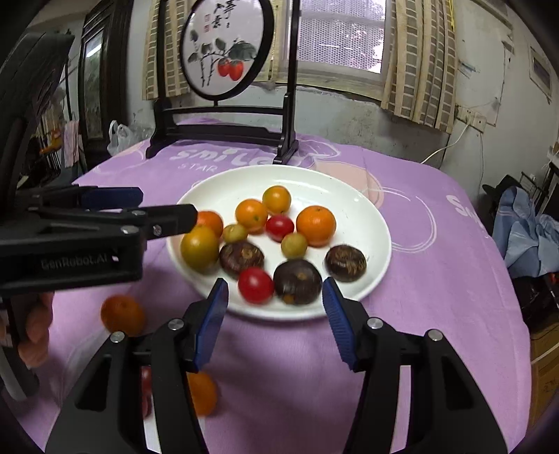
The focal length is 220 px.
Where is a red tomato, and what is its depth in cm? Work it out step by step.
Location: (256, 285)
Edge pixels: (247, 268), (264, 303)
Apparent span = √((264 − 247)² + (303 − 268)²) = 39 px
Real span ≈ 3.2 cm
Depth = focal length × real span ÷ apparent span = 220 × 3.2 ÷ 39 = 18.1 cm
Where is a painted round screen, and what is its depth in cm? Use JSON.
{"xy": [227, 49], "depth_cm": 30.5}
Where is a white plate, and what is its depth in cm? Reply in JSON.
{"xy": [377, 244], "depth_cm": 22.3}
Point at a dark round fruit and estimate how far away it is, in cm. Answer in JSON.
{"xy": [297, 281], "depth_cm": 17.3}
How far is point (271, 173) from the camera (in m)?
0.33
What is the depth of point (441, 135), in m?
0.73
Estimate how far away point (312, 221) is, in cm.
22.6
